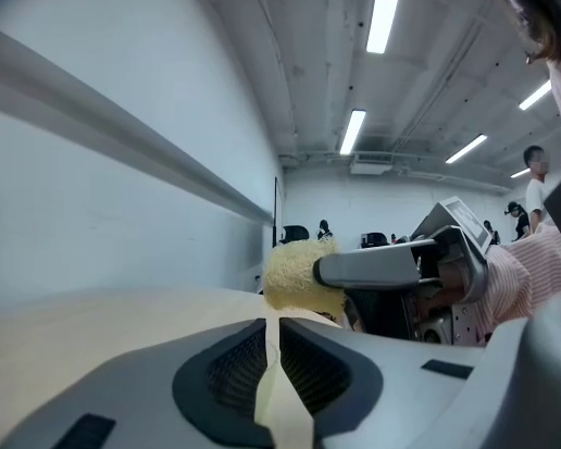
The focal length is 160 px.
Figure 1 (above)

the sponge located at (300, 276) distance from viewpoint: 0.13 metres
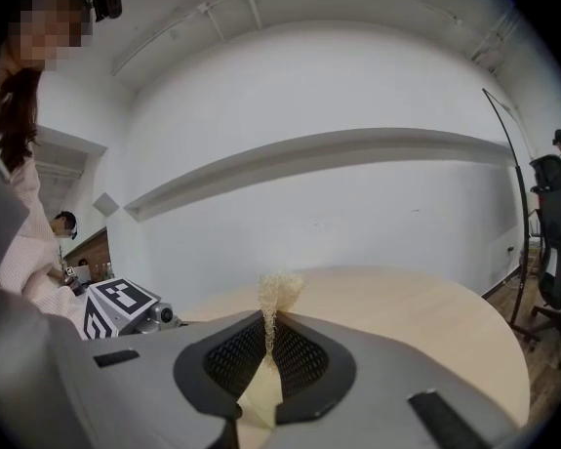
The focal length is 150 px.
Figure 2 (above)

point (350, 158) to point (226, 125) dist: 0.79 metres
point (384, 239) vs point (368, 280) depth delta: 0.28 metres
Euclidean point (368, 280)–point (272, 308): 0.55 metres
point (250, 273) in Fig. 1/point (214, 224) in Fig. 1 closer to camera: point (214, 224) in Fig. 1
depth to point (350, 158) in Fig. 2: 0.82 metres
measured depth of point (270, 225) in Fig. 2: 0.87 metres
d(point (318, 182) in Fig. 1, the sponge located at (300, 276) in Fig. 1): 4.14 metres
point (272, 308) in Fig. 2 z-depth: 0.10 metres
